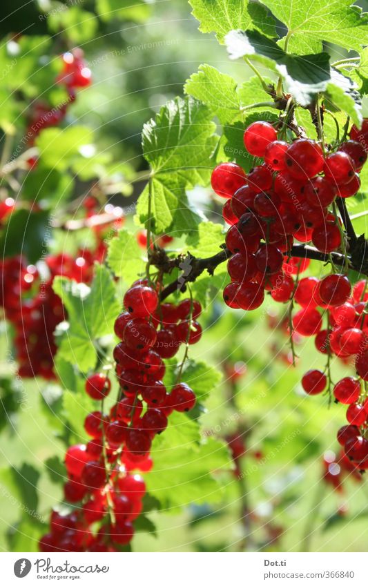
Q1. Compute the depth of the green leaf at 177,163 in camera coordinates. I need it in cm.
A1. 24.8 cm.

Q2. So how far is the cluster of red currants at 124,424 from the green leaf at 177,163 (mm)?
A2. 75 mm.

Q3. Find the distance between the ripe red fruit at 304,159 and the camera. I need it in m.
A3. 0.200 m.

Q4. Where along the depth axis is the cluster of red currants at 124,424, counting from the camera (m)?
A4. 0.234 m.

